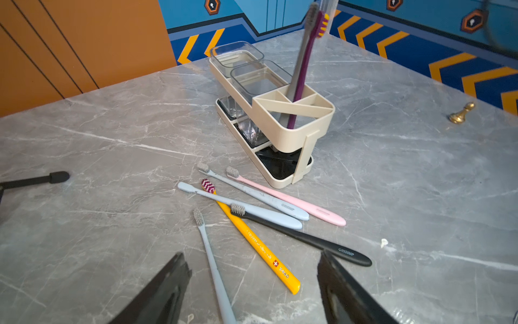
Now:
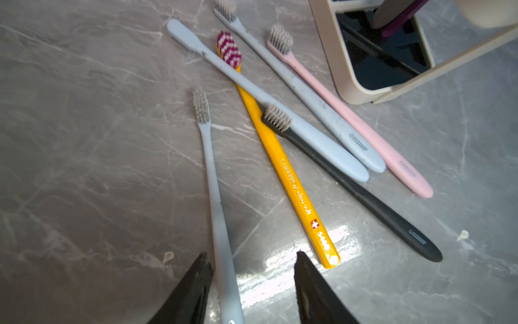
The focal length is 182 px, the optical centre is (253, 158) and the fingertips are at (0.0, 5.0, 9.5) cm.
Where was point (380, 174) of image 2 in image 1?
[309, 221]
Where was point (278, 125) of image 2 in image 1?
[239, 212]
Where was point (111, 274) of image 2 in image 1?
out of view
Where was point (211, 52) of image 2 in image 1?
[199, 190]
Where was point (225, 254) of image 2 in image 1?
[225, 304]
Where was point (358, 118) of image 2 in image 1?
[285, 194]
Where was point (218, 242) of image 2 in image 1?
[220, 296]
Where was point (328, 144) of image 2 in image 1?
[272, 214]
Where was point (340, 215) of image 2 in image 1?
[294, 254]
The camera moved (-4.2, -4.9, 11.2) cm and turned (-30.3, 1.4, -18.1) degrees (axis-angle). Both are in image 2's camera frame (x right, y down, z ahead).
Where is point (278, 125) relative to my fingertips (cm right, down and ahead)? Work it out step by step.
Match in image 1: (239, 212)
Lens distortion: small
Without the rotation = (239, 212) rotated by (30.3, -1.4, 18.1) degrees = (234, 107)
Shift in x = 234 - 278 = -44 px
Pixels from centre = 234 - 253 = -19 px
Depth = (focal length * move right - pixels from centre * move ahead) / shift = (182 * (-4.2) - (-19) * 11.2) / (-44) = (-764.4 - (-212.8)) / (-44) = -551.6 / (-44) = 12.5 cm
Right of the camera = (x - centre x) * depth / focal length = (278 - 253) * 12.5 / 182 = 1.7 cm
Down from the camera = (y - centre y) * depth / focal length = (125 - 158) * 12.5 / 182 = -2.3 cm
From the fingertips = (right, down, depth) - fingertips = (1.7, -2.3, 12.5) - (0.0, 5.0, 9.5) = (1.7, -7.3, 3.0) cm
Would closing now pinch that exact spot? no
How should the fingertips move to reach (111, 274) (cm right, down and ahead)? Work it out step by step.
Match in image 1: out of view, so can't triangulate
Depth ~ 11.8 cm
Right of the camera ~ -9.2 cm
Down from the camera ~ 7.1 cm
From the fingertips = (right, down, depth) - fingertips = (-9.2, 7.1, 11.8) - (0.0, 5.0, 9.5) = (-9.2, 2.1, 2.3) cm
Would closing now pinch that exact spot? no
